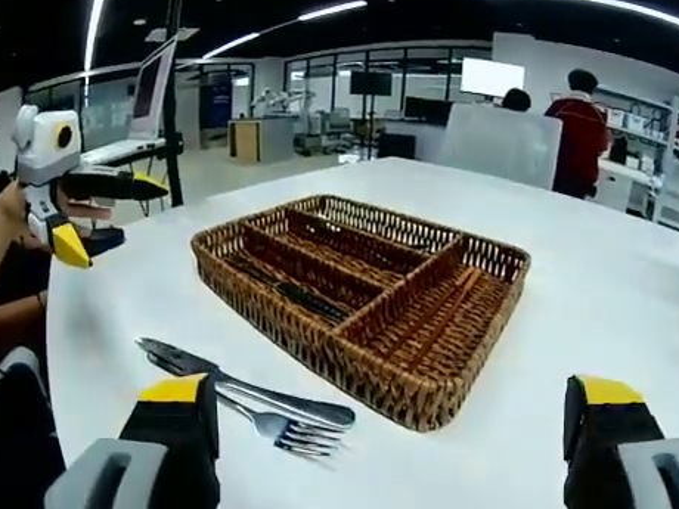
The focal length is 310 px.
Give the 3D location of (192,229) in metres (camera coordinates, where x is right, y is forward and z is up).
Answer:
(-0.274, 0.533, 0.045)

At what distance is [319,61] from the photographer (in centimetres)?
487.8

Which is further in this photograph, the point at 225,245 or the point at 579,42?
the point at 579,42

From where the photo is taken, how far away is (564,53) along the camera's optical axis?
2.623 meters

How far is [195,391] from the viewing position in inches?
3.66

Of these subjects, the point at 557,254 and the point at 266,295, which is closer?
the point at 266,295

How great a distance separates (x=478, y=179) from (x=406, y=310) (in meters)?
0.757

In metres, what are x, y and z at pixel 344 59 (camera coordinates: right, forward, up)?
(-0.013, 4.700, 3.383)

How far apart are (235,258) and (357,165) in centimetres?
70.0

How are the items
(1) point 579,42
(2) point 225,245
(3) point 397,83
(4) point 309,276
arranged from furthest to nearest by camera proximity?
(3) point 397,83 → (1) point 579,42 → (2) point 225,245 → (4) point 309,276

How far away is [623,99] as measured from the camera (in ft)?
7.427

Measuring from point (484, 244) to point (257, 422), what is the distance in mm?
318

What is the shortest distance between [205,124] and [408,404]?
6209 millimetres

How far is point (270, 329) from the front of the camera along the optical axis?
0.908 feet

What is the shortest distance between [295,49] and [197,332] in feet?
19.993

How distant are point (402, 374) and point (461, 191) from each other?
2.240ft

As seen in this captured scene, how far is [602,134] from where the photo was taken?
1307 mm

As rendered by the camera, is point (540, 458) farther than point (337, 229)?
No

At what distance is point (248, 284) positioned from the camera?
0.277 metres

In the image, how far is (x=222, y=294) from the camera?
335 mm

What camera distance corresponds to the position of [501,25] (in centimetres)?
297.1

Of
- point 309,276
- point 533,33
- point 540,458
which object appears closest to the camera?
point 540,458

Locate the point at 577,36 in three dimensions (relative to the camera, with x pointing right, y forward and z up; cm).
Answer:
(289.5, 233.9, 282.6)
